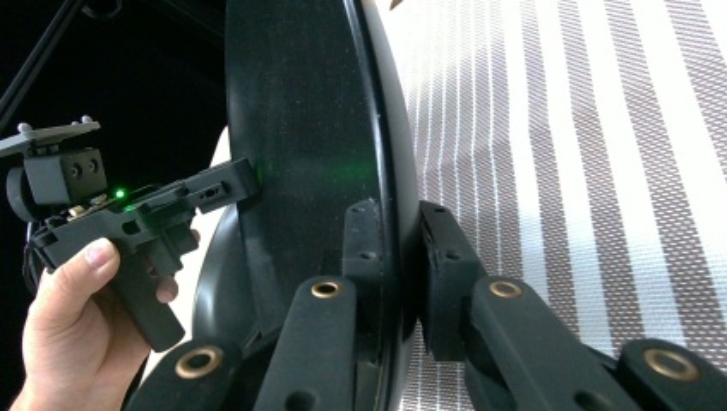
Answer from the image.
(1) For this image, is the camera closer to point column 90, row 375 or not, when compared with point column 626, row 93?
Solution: no
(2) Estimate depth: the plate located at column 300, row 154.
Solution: 0.197 m
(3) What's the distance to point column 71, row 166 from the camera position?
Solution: 0.225 m
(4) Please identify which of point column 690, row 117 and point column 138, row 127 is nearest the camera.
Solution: point column 690, row 117
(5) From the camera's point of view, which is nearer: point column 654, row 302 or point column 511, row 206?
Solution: point column 654, row 302
